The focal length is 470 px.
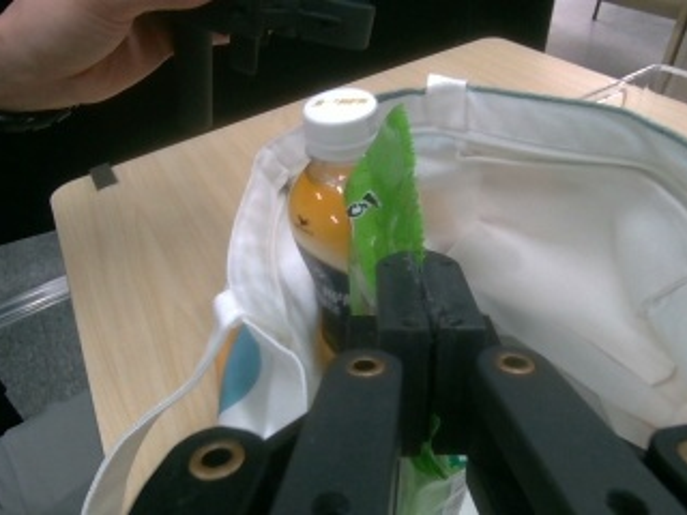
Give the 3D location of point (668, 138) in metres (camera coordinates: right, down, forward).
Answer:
(0.126, -0.046, 0.173)

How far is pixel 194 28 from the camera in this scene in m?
0.283

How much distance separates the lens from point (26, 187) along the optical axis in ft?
3.880

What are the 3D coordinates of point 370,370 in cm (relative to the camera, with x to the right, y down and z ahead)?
(0.4, 1.7, 7.0)

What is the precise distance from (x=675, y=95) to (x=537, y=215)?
1.688 meters

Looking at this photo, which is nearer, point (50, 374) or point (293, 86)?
point (50, 374)

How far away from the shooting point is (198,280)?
0.365 metres

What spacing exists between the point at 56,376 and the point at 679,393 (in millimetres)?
1207

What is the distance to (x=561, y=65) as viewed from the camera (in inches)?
21.94

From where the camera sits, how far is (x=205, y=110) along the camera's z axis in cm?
33.2

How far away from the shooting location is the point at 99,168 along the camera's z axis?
0.503m

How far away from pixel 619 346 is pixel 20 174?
1.316 metres

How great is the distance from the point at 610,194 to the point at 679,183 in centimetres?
5.5

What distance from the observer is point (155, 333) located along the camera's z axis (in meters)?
0.332

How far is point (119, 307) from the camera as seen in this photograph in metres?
0.355

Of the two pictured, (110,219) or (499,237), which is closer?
(499,237)

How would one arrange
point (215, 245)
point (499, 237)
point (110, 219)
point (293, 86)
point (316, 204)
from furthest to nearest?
1. point (293, 86)
2. point (110, 219)
3. point (215, 245)
4. point (499, 237)
5. point (316, 204)

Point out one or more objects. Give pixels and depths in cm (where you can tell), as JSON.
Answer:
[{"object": "bottle", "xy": [331, 194], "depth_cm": 19.0}, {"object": "packet", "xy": [389, 194]}]
